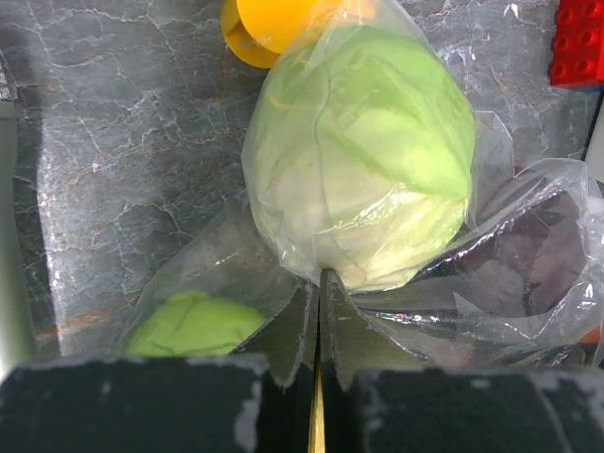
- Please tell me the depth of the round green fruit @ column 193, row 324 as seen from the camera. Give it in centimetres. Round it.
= 18
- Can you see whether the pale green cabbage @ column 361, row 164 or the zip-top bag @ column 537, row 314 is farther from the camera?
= zip-top bag
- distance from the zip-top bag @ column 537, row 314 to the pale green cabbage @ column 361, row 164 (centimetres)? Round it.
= 17
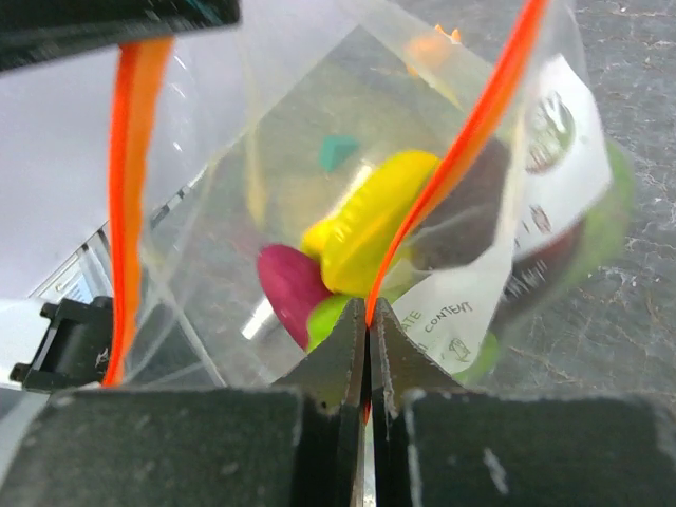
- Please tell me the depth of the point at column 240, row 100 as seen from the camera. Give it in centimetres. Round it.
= 67
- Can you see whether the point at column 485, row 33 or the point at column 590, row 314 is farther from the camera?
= point at column 485, row 33
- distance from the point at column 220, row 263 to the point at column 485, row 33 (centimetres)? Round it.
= 41
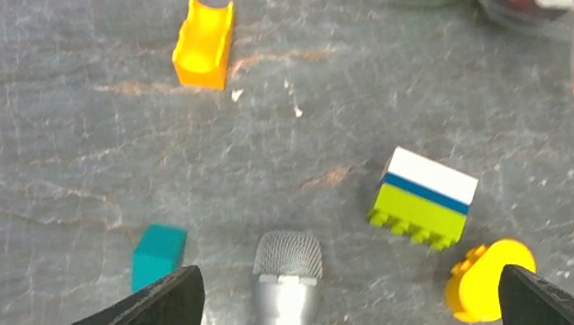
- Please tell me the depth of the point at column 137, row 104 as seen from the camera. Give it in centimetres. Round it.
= 40
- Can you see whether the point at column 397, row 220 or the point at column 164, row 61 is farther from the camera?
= point at column 164, row 61
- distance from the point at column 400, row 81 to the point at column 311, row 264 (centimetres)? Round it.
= 17
